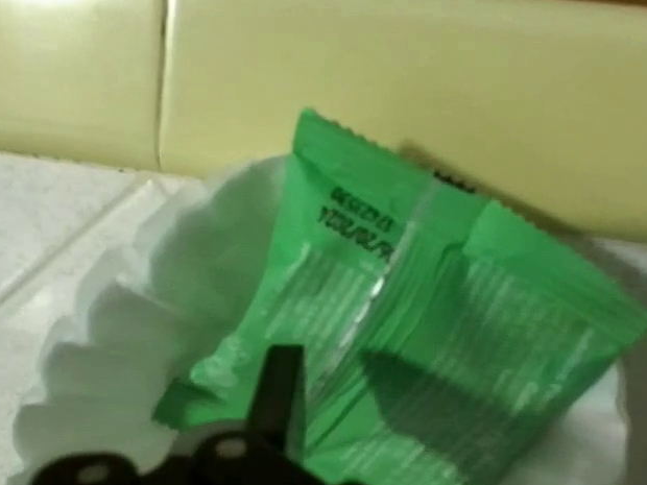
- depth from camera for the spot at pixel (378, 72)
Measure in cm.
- approximately 18.9 cm
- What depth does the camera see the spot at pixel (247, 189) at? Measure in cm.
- approximately 18.1 cm
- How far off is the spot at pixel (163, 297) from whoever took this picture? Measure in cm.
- approximately 18.7 cm
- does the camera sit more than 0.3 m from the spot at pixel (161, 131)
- no
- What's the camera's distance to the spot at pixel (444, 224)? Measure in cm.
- approximately 15.8 cm
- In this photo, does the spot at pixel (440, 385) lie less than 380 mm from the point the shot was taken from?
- yes
